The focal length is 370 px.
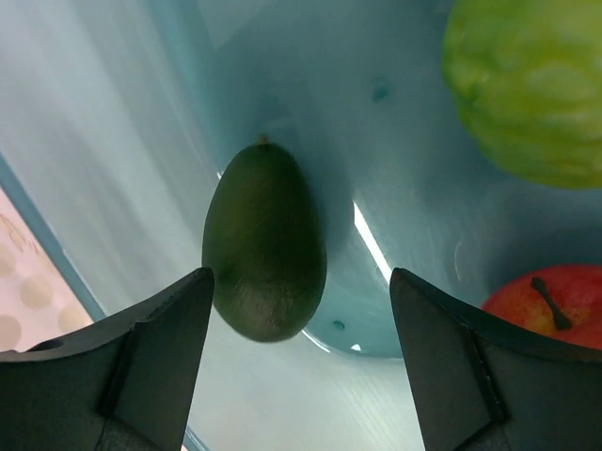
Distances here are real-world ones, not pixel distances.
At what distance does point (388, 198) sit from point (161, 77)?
0.428ft

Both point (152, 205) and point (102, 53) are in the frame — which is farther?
point (152, 205)

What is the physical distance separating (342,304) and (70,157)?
0.196 meters

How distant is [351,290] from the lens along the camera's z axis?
0.683 ft

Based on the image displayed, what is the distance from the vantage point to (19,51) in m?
0.210

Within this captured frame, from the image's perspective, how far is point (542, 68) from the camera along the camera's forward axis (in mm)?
76

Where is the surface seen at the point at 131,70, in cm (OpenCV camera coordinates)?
(-9.1, -8.3, 19.1)

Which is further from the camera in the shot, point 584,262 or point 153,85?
point 153,85

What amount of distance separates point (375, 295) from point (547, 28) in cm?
15.2

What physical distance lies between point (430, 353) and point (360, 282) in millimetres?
99

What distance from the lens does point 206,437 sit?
0.337 metres

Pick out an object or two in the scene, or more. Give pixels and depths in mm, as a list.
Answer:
- red apple (550,310): 131 mm
- teal tray (404,142): 162 mm
- food (266,254): 148 mm
- lime-green apple (531,85): 79 mm

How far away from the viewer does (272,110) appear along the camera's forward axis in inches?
6.92

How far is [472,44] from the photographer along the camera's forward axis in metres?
0.090

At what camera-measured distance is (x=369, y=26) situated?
0.481 feet

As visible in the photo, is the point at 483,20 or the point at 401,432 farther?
the point at 401,432

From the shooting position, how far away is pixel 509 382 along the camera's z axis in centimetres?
6.5

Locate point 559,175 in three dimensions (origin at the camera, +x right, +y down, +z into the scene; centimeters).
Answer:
(6.2, -1.3, 8.9)
